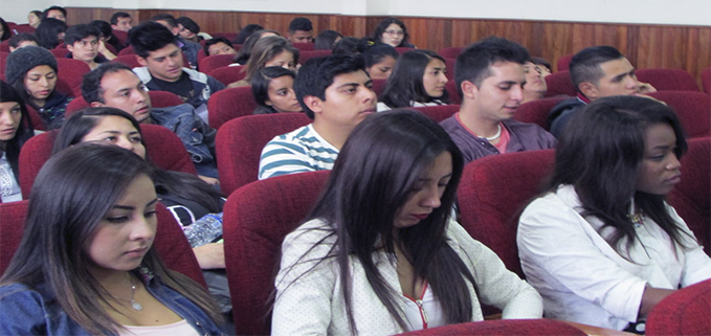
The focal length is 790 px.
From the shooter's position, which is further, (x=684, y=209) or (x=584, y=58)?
(x=584, y=58)

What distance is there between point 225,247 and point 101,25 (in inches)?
224

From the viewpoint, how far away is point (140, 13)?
9.54 m

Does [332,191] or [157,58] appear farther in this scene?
[157,58]

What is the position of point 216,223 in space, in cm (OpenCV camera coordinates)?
(-34, 14, 194)

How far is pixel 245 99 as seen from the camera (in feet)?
10.8

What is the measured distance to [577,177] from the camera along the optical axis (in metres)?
1.68

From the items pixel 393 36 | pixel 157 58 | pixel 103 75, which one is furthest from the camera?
pixel 393 36

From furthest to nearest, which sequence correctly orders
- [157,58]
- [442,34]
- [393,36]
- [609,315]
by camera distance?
[442,34]
[393,36]
[157,58]
[609,315]

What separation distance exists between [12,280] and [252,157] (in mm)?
1278

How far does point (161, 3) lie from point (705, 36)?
21.3ft

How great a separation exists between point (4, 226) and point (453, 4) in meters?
6.69

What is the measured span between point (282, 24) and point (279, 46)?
524 centimetres

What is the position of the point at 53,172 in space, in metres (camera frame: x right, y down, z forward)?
(-0.46, 0.01, 1.21)

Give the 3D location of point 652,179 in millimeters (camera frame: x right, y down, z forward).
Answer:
(630, 24, 1680)

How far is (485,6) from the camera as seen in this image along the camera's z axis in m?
7.36

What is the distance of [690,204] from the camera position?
6.77 feet

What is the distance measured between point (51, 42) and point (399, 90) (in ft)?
14.2

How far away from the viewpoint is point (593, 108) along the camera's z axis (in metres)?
1.68

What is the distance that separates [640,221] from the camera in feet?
5.62

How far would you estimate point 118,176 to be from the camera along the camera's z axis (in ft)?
3.99

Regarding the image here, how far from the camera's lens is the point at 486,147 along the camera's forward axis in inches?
97.9

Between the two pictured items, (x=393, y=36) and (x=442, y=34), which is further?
(x=442, y=34)
